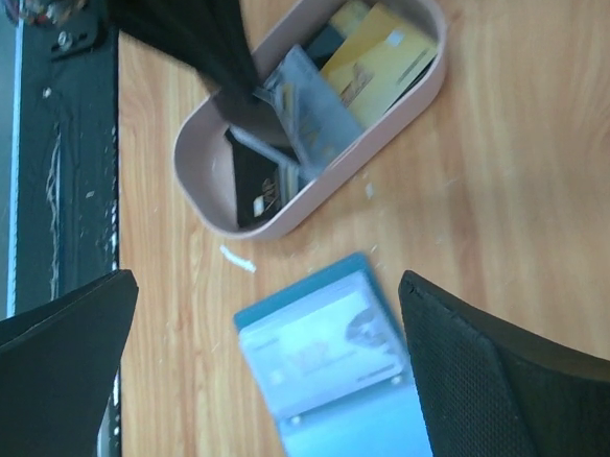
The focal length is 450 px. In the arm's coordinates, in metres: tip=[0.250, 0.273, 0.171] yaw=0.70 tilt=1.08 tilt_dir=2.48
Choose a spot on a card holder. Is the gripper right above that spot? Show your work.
Card holder: at (319, 334)
Going straight down, the gripper lands at: (351, 289)
Gap right in the image ≈ -0.021 m
Gap up in the image ≈ -0.027 m
Image right, in the arm's axes = (cos(yaw), sin(yaw)) = (cos(0.70), sin(0.70)) = (0.765, 0.644)
Image up, in the arm's axes = (-sin(yaw), cos(yaw)) = (-0.644, 0.765)
Move = gap right · image right + gap up · image up = -0.021 · (0.765, 0.644) + (-0.027) · (-0.644, 0.765) = (0.001, -0.034) m
Goal = tip + move = (0.250, 0.273) + (0.001, -0.034) = (0.251, 0.239) m
Distance to move = √(0.001² + (-0.034)²) = 0.034 m
Lined up (within 0.02 m)? 0.034 ≥ 0.02, so no
